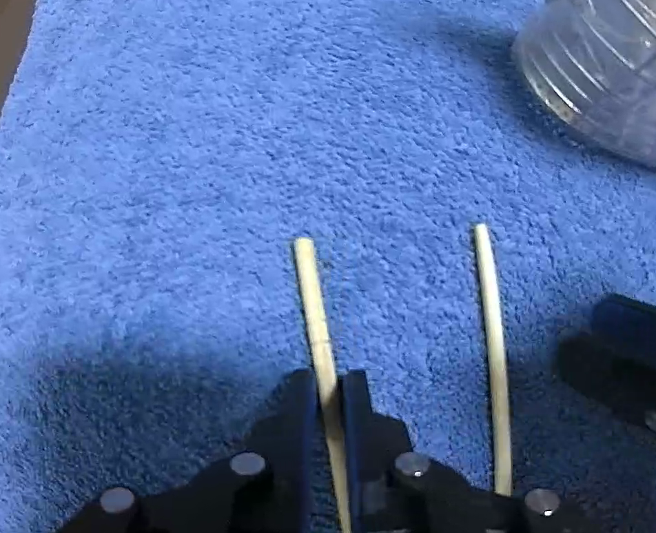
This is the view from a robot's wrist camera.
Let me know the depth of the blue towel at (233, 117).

14.3 cm.

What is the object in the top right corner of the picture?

A clear plastic container

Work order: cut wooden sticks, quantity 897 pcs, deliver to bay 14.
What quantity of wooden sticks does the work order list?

897 pcs

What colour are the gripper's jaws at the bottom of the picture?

Black

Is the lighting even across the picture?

No, the upper part is brightly lit while shadows darken the lower part.

